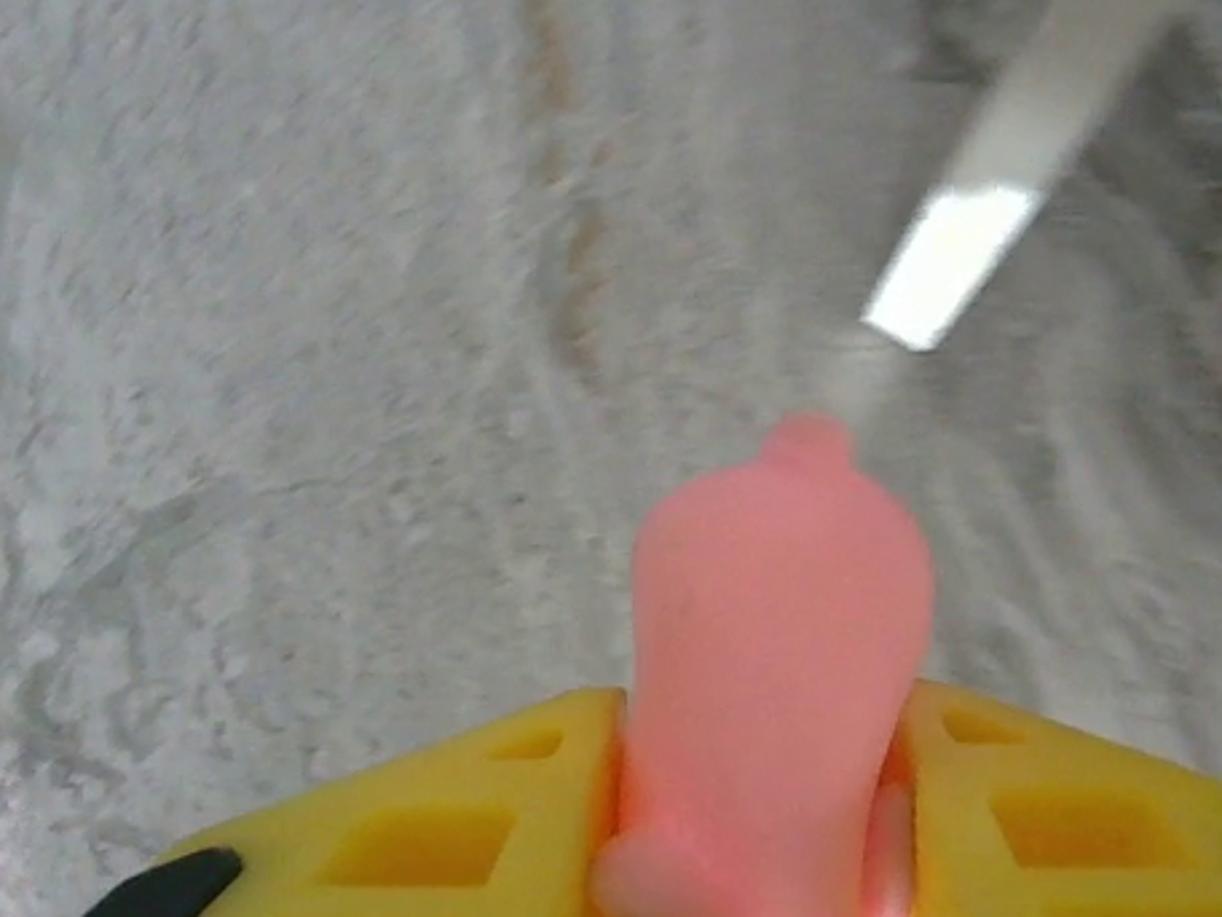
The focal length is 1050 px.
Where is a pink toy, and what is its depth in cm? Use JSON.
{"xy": [754, 864], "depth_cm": 7.6}
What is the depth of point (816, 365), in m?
0.18
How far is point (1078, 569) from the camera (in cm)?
17.1
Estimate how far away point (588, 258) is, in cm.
18.0
